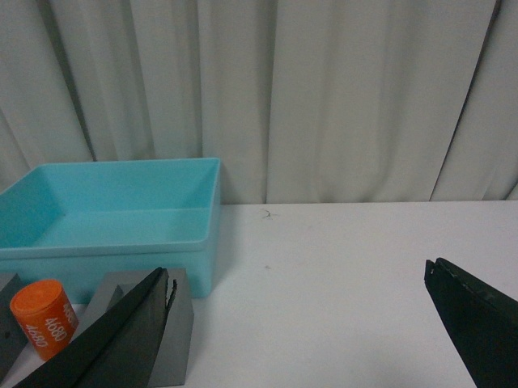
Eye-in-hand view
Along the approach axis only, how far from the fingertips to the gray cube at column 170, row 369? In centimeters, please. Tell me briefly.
11 cm in the pointing direction.
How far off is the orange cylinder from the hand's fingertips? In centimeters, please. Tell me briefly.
My estimate: 32 cm.
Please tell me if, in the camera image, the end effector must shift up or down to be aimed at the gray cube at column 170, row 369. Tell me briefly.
Down.
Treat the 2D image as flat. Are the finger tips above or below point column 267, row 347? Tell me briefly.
In the 2D image, the finger tips are above point column 267, row 347.
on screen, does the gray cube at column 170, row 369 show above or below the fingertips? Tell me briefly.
In the frame, the gray cube at column 170, row 369 is below the fingertips.
